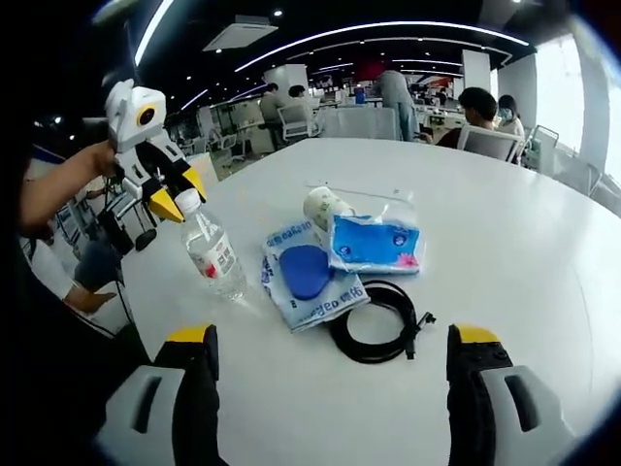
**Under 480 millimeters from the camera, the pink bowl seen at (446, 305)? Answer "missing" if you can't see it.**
missing

**The blue-and-white packet seen at (312, 311) — depth? Answer "missing" if you can't see it.**
260 millimeters

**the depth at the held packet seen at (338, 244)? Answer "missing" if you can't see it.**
missing

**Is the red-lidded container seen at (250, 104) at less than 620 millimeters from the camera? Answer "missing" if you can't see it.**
missing

